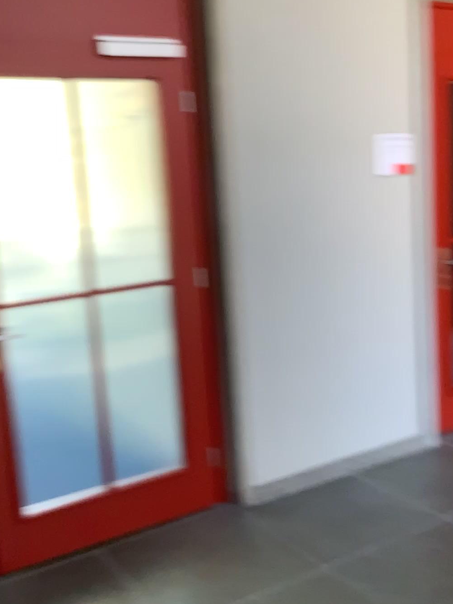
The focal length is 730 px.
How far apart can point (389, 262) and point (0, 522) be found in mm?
2259

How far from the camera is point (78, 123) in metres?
2.95

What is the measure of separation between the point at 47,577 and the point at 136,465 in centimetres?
59

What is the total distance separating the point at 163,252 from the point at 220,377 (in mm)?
660

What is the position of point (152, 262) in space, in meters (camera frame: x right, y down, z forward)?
(-0.33, -0.18, 3.21)

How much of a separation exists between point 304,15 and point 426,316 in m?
1.71

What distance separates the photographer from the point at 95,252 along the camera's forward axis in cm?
305

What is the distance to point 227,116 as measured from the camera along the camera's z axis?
10.6ft

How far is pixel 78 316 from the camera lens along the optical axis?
3.04 metres

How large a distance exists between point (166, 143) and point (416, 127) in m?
1.42

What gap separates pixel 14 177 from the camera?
2839 mm

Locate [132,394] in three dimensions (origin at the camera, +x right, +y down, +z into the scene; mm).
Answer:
(-414, 405, 3207)

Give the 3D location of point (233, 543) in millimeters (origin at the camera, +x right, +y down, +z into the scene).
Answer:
(31, 1028, 3130)

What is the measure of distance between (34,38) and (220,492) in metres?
2.17

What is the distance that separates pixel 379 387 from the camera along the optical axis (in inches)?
153

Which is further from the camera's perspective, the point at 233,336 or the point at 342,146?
the point at 342,146

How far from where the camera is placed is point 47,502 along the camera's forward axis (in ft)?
10.0

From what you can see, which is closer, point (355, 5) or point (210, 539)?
point (210, 539)

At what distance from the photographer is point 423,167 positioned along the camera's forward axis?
152 inches

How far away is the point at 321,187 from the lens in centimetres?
354
